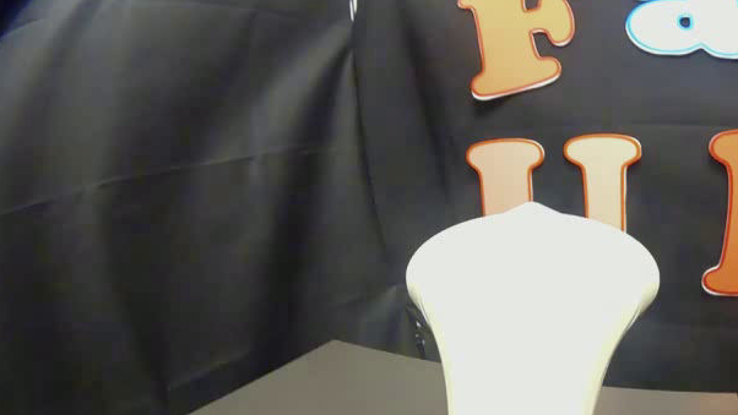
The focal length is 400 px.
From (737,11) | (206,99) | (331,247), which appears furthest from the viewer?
(331,247)

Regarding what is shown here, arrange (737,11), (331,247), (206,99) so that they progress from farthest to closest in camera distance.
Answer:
1. (331,247)
2. (206,99)
3. (737,11)

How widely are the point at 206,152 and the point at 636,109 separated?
2.595 ft

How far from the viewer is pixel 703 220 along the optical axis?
0.48m

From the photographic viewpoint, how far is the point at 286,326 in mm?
822

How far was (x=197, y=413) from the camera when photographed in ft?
1.34

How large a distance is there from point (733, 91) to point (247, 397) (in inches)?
34.78

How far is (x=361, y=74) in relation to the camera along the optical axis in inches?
40.53

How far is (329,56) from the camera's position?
0.99 m

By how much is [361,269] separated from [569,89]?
0.66 m

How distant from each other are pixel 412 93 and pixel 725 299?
2.746 feet

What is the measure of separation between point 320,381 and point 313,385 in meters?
0.01

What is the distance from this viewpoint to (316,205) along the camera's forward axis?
3.081 feet

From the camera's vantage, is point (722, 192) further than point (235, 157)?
No

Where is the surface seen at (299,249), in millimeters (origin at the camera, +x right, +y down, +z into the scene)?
(-157, 99, 885)

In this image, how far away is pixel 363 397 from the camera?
39.0 centimetres

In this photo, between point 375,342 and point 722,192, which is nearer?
point 722,192

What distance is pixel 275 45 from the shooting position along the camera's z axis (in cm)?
87.7

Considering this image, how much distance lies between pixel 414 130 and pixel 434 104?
0.08 meters

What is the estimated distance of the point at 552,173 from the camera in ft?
2.26

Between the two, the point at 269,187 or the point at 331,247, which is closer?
the point at 269,187

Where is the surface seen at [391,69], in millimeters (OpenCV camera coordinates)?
(31, -398, 966)

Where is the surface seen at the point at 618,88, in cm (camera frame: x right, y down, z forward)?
(41.2, -26.4, 58.7)
